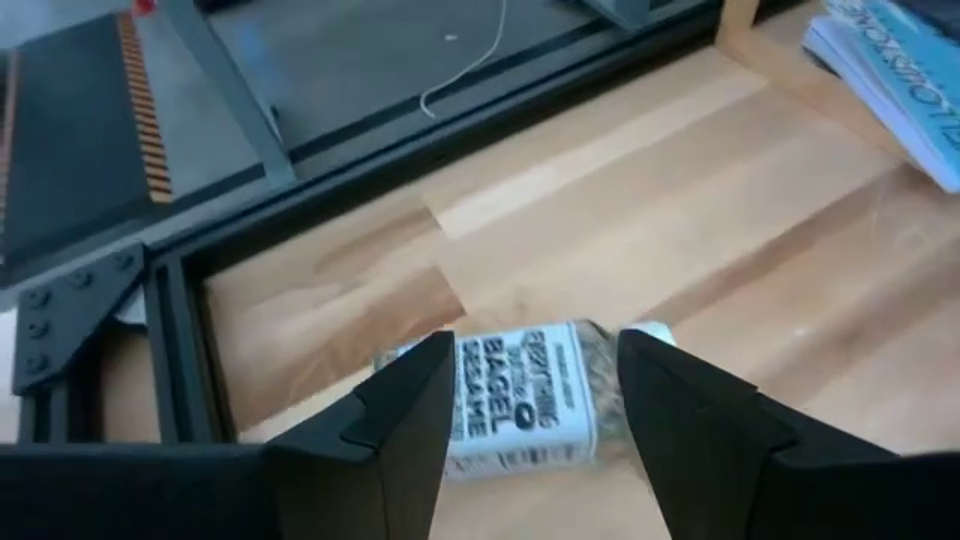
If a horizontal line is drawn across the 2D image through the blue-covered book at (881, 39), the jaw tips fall below it.
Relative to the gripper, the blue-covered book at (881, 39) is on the right.
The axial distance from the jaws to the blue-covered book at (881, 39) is 210 mm.
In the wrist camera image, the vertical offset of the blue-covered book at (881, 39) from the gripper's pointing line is 88 mm up.
